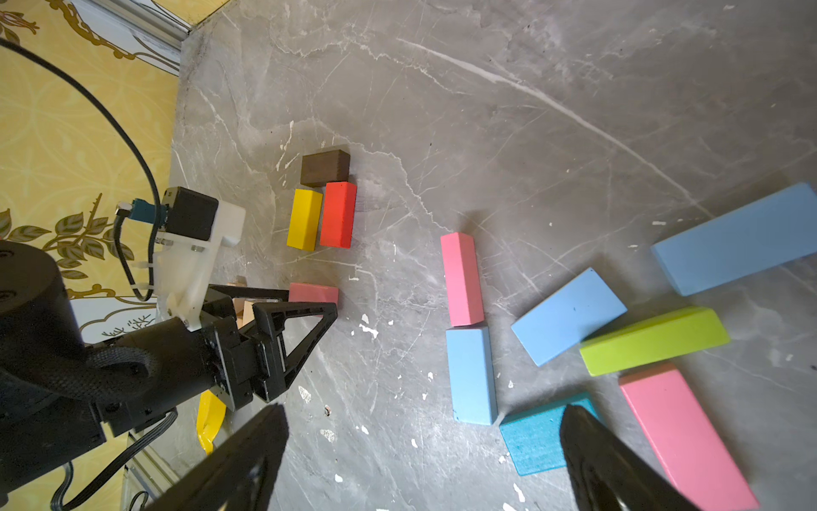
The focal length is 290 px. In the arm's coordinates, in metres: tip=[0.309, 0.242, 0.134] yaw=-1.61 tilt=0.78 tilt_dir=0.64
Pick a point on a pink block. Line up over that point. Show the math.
Pink block: pixel (462, 279)
Where the gripper would land: (514, 353)
Error right in the picture: about -0.026 m
Error up in the picture: about 0.048 m
Picture right, in the arm's axes = (cos(yaw), sin(yaw)) = (cos(-1.61), sin(-1.61)) = (-0.039, -0.999)
Picture up, in the arm's axes = (-sin(yaw), cos(yaw)) = (0.999, -0.039)
Move = error right * picture right + error up * picture up = -0.026 * (-0.039, -0.999) + 0.048 * (0.999, -0.039) = (0.049, 0.024) m
New position = tip + move = (0.309, 0.242) + (0.049, 0.024) = (0.358, 0.266) m
Length of the move = sqrt(0.049^2 + 0.024^2) = 0.055 m
Already lined up (within 0.02 m)? 0.055 >= 0.02, so no
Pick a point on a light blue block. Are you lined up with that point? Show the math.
Light blue block: pixel (472, 375)
Where the gripper would land: (514, 353)
Error right in the picture: about -0.025 m
Error up in the picture: about -0.014 m
Picture right, in the arm's axes = (cos(yaw), sin(yaw)) = (cos(-1.61), sin(-1.61)) = (-0.039, -0.999)
Picture up, in the arm's axes = (-sin(yaw), cos(yaw)) = (0.999, -0.039)
Move = error right * picture right + error up * picture up = -0.025 * (-0.039, -0.999) + (-0.014) * (0.999, -0.039) = (-0.013, 0.026) m
New position = tip + move = (0.309, 0.242) + (-0.013, 0.026) = (0.296, 0.268) m
Length of the move = sqrt((-0.013)^2 + 0.026^2) = 0.029 m
Lined up (within 0.02 m)? 0.029 >= 0.02, so no
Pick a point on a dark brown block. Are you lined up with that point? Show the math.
Dark brown block: pixel (325, 167)
Where the gripper would land: (514, 353)
Error right in the picture: about -0.179 m
Error up in the picture: about 0.158 m
Picture right, in the arm's axes = (cos(yaw), sin(yaw)) = (cos(-1.61), sin(-1.61)) = (-0.039, -0.999)
Picture up, in the arm's axes = (-sin(yaw), cos(yaw)) = (0.999, -0.039)
Move = error right * picture right + error up * picture up = -0.179 * (-0.039, -0.999) + 0.158 * (0.999, -0.039) = (0.165, 0.173) m
New position = tip + move = (0.309, 0.242) + (0.165, 0.173) = (0.474, 0.415) m
Length of the move = sqrt(0.165^2 + 0.173^2) = 0.239 m
Lined up (within 0.02 m)? 0.239 >= 0.02, so no
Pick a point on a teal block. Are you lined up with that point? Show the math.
Teal block: pixel (535, 437)
Where the gripper would land: (514, 353)
Error right in the picture: about 0.015 m
Error up in the picture: about -0.042 m
Picture right, in the arm's axes = (cos(yaw), sin(yaw)) = (cos(-1.61), sin(-1.61)) = (-0.039, -0.999)
Picture up, in the arm's axes = (-sin(yaw), cos(yaw)) = (0.999, -0.039)
Move = error right * picture right + error up * picture up = 0.015 * (-0.039, -0.999) + (-0.042) * (0.999, -0.039) = (-0.043, -0.013) m
New position = tip + move = (0.309, 0.242) + (-0.043, -0.013) = (0.266, 0.229) m
Length of the move = sqrt((-0.043)^2 + (-0.013)^2) = 0.045 m
Lined up (within 0.02 m)? 0.045 >= 0.02, so no
